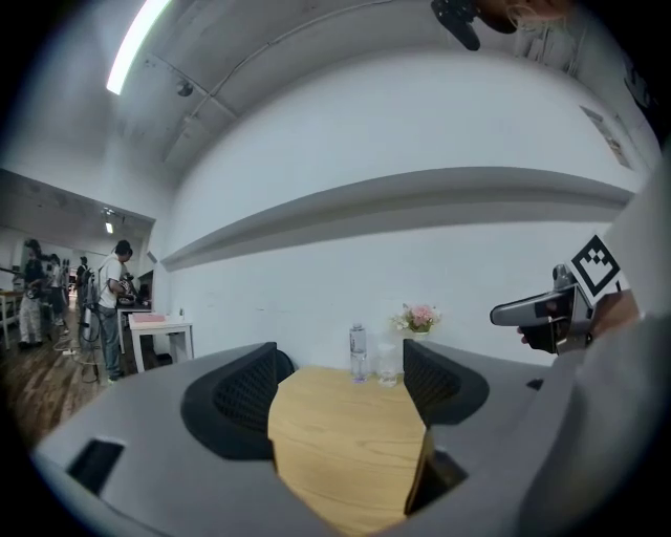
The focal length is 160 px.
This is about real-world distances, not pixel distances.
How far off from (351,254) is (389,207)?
0.891 feet

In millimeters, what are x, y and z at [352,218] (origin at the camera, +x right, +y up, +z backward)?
(70, 224, -717)

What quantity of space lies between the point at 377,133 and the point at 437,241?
0.52m

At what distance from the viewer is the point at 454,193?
558mm

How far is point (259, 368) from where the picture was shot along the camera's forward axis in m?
0.06

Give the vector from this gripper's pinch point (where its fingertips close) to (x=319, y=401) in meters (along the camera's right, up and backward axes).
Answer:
(-0.066, -0.371, -0.297)

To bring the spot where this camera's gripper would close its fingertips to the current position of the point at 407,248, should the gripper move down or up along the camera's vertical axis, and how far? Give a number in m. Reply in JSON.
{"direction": "up", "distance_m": 0.129}

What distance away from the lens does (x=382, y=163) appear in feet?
1.71

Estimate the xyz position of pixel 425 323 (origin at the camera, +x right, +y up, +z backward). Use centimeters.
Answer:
(26.5, -17.3, -42.9)

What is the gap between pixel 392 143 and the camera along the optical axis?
0.52 meters

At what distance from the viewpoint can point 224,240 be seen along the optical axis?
3.629ft

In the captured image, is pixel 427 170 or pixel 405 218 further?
pixel 405 218

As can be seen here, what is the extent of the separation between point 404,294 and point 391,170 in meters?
0.47

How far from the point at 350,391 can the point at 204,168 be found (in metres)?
2.38

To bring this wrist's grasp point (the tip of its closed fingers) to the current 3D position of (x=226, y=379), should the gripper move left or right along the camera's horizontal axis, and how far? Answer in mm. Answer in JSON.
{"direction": "left", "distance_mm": 48}

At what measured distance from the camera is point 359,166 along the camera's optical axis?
557 mm

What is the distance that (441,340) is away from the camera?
502 millimetres

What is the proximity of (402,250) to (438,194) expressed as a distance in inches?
12.00

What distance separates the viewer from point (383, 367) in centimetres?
47.0

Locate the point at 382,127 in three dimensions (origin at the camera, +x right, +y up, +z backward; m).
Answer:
(0.195, 0.613, -0.548)

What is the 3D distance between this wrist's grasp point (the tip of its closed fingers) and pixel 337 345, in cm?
61.0

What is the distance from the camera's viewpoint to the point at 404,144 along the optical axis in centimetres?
50.0

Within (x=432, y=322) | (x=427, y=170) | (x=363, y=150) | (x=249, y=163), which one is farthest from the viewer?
(x=249, y=163)

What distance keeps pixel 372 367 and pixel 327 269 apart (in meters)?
0.47

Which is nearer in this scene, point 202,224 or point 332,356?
point 332,356

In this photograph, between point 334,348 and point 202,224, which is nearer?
point 334,348

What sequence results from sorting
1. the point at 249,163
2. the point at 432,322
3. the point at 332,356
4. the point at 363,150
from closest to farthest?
the point at 432,322 < the point at 363,150 < the point at 332,356 < the point at 249,163
